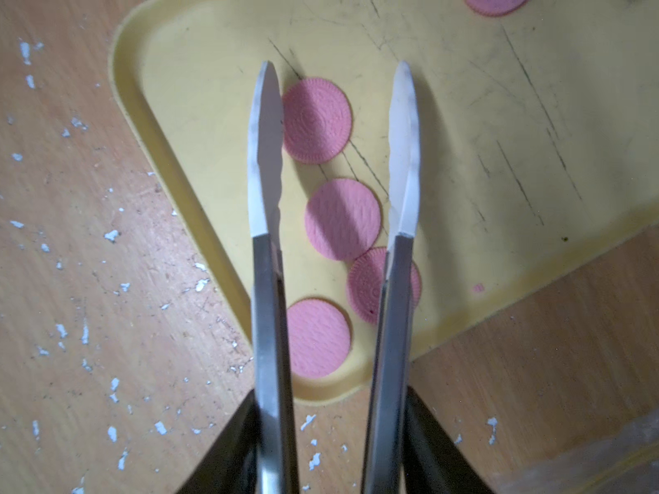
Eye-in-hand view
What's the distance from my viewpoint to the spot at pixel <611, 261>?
0.170 m.
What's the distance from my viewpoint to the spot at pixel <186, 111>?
0.151 m.
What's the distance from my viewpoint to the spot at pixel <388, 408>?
0.074 m.
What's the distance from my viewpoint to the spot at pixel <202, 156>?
0.153 m.
